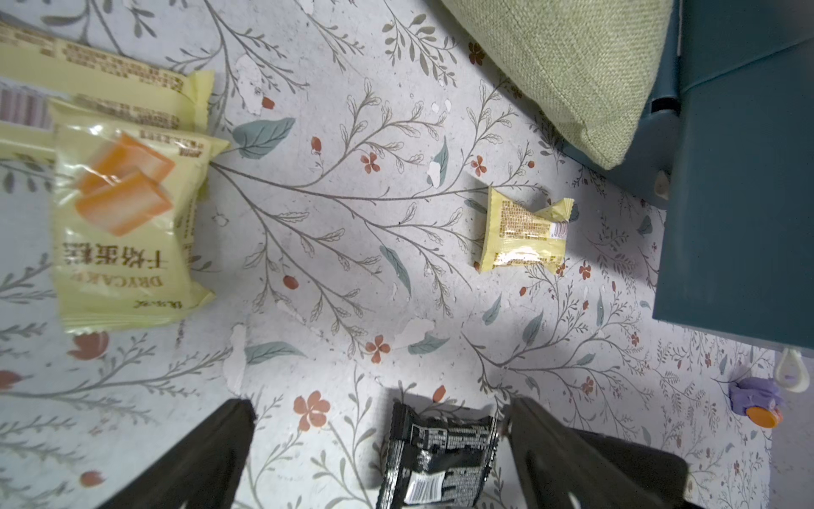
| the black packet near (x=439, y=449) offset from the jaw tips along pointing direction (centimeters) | 3 |
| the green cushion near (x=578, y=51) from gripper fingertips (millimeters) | 187 |
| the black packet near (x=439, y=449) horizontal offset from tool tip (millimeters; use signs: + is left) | -30 |
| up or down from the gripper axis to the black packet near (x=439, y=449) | down |
